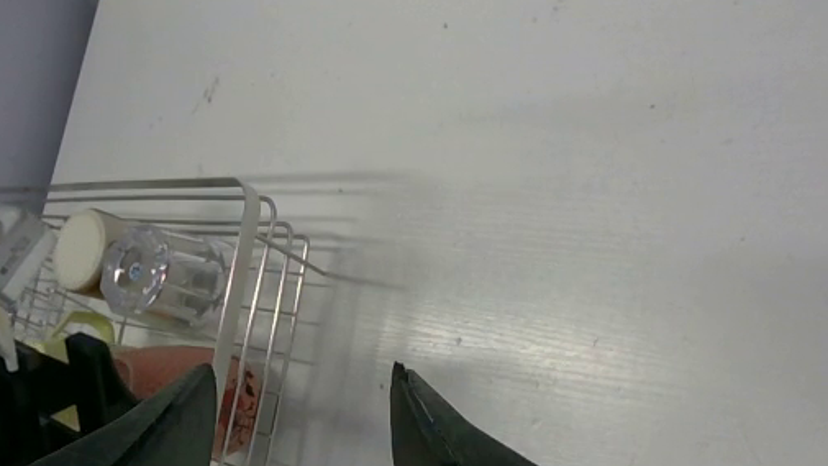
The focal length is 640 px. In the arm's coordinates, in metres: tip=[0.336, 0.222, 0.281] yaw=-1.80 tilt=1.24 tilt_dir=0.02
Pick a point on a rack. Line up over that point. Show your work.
Rack: pixel (253, 332)
Going straight down, the gripper lands at: (601, 446)
Gap right in the picture ≈ -0.255 m
Gap up in the picture ≈ 0.100 m
Picture right, in the arm's axes = (cos(yaw), sin(yaw)) = (cos(-1.80), sin(-1.80)) = (-0.227, -0.974)
Picture up, in the arm's axes = (-sin(yaw), cos(yaw)) = (0.974, -0.227)
Move = gap right × picture right + gap up × picture up = -0.255 × (-0.227, -0.974) + 0.100 × (0.974, -0.227) = (0.155, 0.226) m
New position = tip + move = (0.336, 0.222) + (0.155, 0.226) = (0.491, 0.448) m
Length of the move = √(0.155² + 0.226²) = 0.274 m
Lined up before the move (within 0.02 m)? 0.274 ≥ 0.02, so no
